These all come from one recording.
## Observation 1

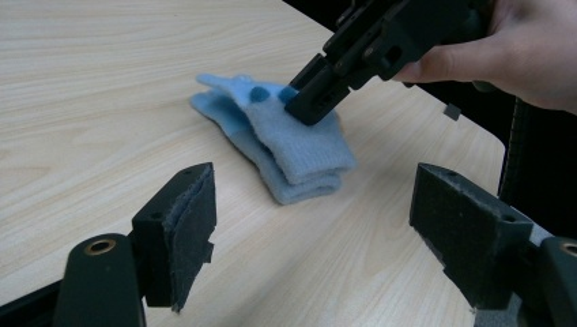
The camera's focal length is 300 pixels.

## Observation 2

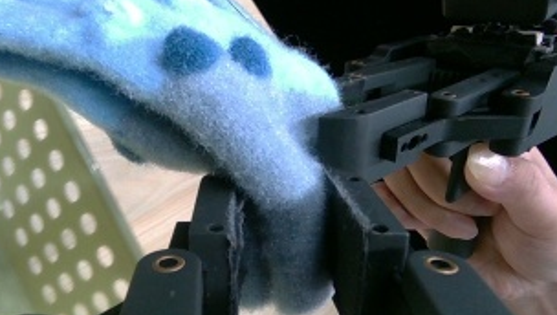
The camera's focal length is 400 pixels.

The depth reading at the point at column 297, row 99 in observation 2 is 10.2 cm.
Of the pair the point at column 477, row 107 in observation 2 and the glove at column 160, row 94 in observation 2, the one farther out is the point at column 477, row 107 in observation 2.
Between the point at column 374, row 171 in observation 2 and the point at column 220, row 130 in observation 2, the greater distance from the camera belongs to the point at column 374, row 171 in observation 2.
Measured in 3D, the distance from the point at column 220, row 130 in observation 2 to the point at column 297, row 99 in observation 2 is 2.6 cm.
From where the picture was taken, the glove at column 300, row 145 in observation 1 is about 19.4 cm away.
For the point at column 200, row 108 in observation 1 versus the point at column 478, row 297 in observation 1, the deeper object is the point at column 200, row 108 in observation 1.
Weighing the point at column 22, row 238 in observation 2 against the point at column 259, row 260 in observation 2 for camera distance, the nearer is the point at column 259, row 260 in observation 2.
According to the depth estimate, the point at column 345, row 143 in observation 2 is 9.8 cm from the camera.
